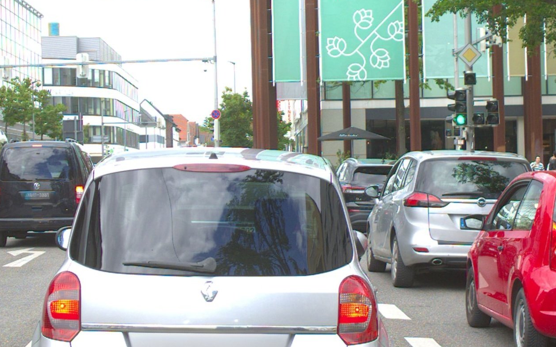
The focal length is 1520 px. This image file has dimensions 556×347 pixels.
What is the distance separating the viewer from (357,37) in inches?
2555

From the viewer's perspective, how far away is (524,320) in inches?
465

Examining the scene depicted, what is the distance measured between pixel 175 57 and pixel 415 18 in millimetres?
10366

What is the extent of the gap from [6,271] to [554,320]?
33.9 feet

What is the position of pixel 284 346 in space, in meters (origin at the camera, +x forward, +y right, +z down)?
(6.69, 0.03, 0.76)

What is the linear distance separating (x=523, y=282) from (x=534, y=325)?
0.52 meters

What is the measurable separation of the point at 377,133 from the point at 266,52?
7659mm

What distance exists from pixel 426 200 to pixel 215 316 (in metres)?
11.1

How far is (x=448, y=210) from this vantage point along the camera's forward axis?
57.4 ft

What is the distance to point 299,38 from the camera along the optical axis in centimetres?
6486

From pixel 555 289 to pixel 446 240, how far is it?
251 inches

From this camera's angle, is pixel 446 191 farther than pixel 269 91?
No

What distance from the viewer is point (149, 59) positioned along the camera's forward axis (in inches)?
2564

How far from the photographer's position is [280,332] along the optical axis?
6.66 meters

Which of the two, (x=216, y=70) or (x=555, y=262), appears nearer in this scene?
(x=555, y=262)

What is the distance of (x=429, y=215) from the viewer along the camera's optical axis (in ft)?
57.7

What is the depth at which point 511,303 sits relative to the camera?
483 inches

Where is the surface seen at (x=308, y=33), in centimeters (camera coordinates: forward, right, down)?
(6486, 131, -592)

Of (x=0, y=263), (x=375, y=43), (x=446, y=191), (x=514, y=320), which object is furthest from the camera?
(x=375, y=43)

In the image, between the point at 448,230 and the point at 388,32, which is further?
the point at 388,32

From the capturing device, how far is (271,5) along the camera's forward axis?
70.7m

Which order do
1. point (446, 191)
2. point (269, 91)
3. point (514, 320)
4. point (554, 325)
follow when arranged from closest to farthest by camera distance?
1. point (554, 325)
2. point (514, 320)
3. point (446, 191)
4. point (269, 91)

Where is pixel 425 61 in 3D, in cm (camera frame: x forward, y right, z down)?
(6487, 627, -474)
